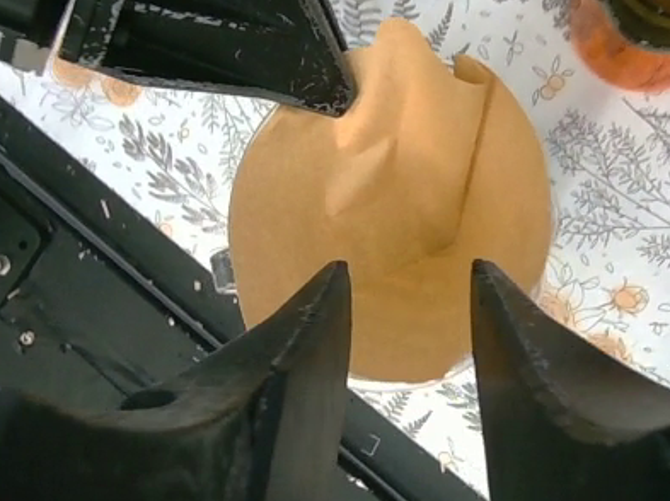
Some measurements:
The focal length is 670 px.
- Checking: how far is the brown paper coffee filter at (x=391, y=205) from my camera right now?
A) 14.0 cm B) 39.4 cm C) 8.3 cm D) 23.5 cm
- D
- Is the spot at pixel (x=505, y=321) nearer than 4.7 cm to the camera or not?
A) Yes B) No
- B
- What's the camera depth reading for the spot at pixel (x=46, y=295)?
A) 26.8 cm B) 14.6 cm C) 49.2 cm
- C
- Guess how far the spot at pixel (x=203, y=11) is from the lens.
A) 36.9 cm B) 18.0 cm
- B
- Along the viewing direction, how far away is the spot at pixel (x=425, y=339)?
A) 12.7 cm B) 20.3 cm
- B
